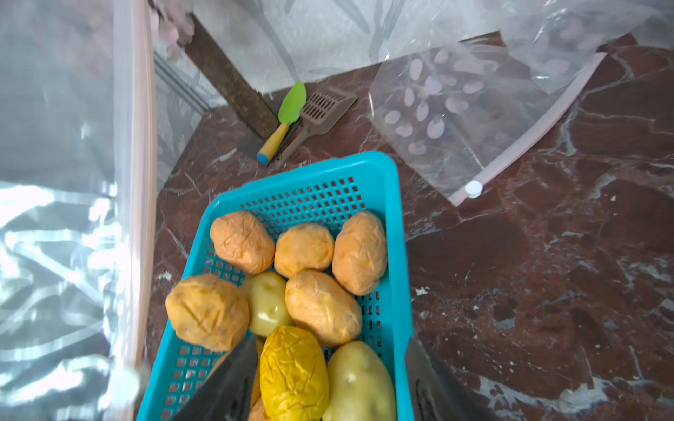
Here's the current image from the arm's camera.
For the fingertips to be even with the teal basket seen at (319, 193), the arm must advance 20 centimetres.
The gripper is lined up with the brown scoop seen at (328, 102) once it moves 1 centimetre left and 6 centimetres up.
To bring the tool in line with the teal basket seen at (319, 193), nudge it left.
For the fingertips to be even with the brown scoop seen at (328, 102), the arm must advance 42 centimetres.
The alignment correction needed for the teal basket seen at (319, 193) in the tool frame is 1 centimetre left and 2 centimetres down.
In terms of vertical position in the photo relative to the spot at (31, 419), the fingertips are further up.
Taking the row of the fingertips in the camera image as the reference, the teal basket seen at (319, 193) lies above it.
